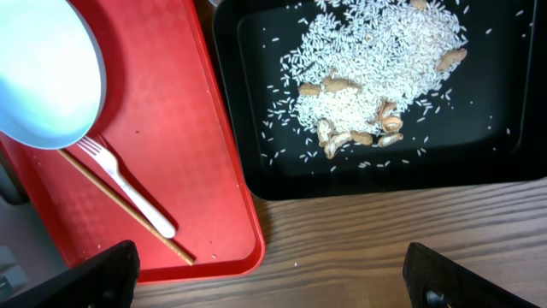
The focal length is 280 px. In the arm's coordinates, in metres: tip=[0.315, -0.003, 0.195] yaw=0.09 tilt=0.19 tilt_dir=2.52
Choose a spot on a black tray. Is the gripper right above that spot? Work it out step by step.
Black tray: at (497, 78)
Spot straight below the gripper: (299, 129)
Gap right in the picture: about 0.169 m
Gap up in the picture: about 0.053 m
Picture right, in the arm's axes = (cos(yaw), sin(yaw)) = (cos(0.09), sin(0.09)) = (0.996, 0.090)
Picture up, in the arm's axes = (-sin(yaw), cos(yaw)) = (-0.090, 0.996)
Move = gap right * picture right + gap up * picture up = 0.169 * (0.996, 0.090) + 0.053 * (-0.090, 0.996) = (0.164, 0.068) m
New position = tip + move = (0.315, -0.003) + (0.164, 0.068) = (0.479, 0.065) m
Distance to move = sqrt(0.164^2 + 0.068^2) = 0.178 m
Lined up (within 0.02 m)? 0.178 >= 0.02, so no
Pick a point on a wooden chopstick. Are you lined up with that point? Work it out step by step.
Wooden chopstick: at (74, 162)
Spot straight below the gripper: (299, 129)
Gap right in the picture: about -0.278 m
Gap up in the picture: about -0.055 m
Picture right, in the arm's axes = (cos(yaw), sin(yaw)) = (cos(0.09), sin(0.09)) = (0.996, 0.090)
Picture up, in the arm's axes = (-sin(yaw), cos(yaw)) = (-0.090, 0.996)
Move = gap right * picture right + gap up * picture up = -0.278 * (0.996, 0.090) + (-0.055) * (-0.090, 0.996) = (-0.272, -0.080) m
New position = tip + move = (0.315, -0.003) + (-0.272, -0.080) = (0.043, -0.083) m
Distance to move = sqrt((-0.272)^2 + (-0.080)^2) = 0.284 m
Lined up (within 0.02 m)? 0.284 >= 0.02, so no
